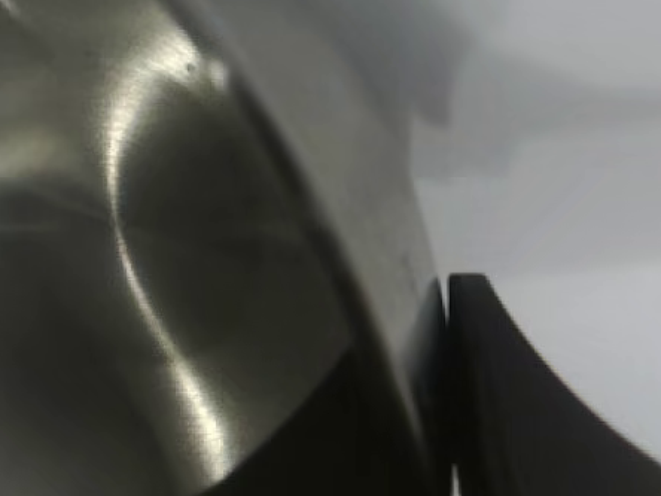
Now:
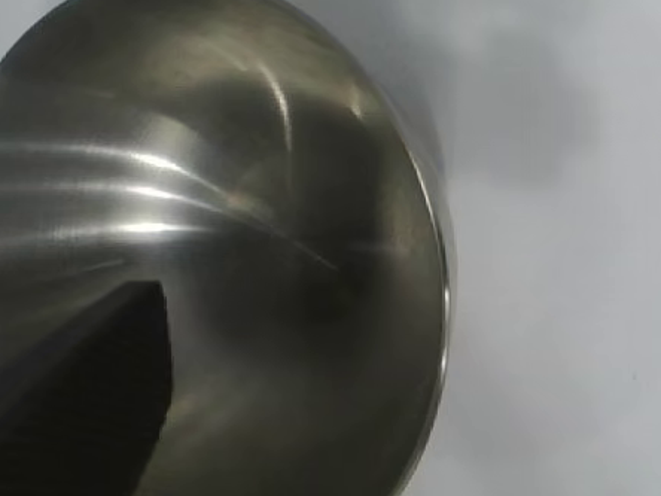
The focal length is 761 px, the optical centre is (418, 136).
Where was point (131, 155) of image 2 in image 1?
out of view
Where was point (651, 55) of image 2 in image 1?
out of view
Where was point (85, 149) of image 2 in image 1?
out of view
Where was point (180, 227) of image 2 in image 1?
out of view
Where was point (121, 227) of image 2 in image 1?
out of view
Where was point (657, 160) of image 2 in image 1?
out of view
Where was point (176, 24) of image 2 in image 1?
out of view
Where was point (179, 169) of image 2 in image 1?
out of view
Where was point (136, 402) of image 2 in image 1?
on the gripper
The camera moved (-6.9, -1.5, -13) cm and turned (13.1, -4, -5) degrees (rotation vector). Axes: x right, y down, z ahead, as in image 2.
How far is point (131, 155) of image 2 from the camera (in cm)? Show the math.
Match in image 1: out of view, so can't triangulate
Estimated depth ≈ 31.3 cm
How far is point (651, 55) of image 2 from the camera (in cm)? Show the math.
Match in image 1: out of view, so can't triangulate
Estimated depth ≈ 28.3 cm
